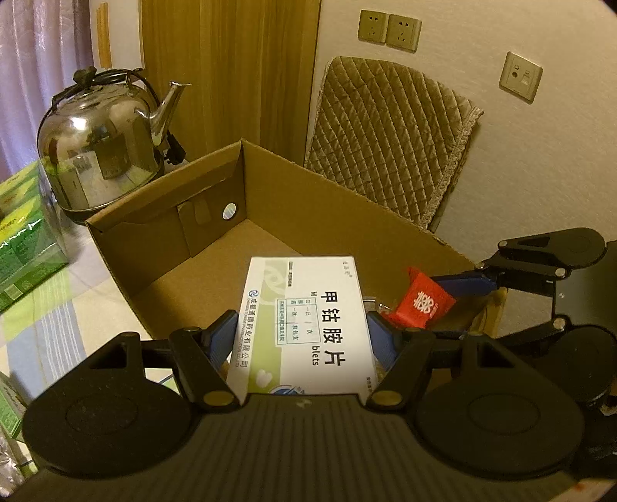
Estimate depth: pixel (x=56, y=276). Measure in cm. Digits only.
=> 31.1
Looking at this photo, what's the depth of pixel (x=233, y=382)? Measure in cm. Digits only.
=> 11.9
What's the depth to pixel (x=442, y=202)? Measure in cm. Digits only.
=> 68.4
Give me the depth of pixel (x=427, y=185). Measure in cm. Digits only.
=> 61.0
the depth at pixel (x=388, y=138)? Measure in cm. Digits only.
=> 64.1
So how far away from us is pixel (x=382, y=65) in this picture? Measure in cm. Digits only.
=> 57.2
